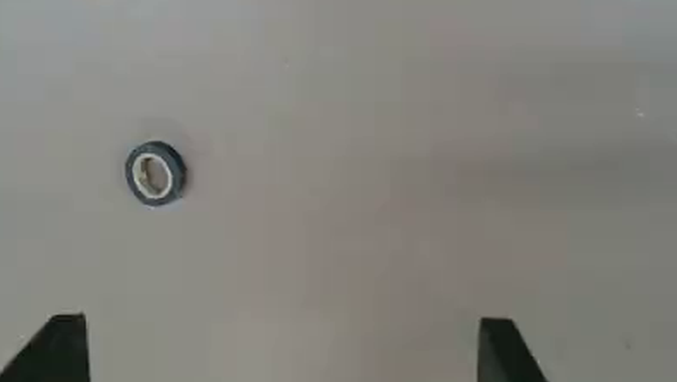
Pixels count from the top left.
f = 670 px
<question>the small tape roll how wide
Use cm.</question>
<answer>5.3 cm</answer>
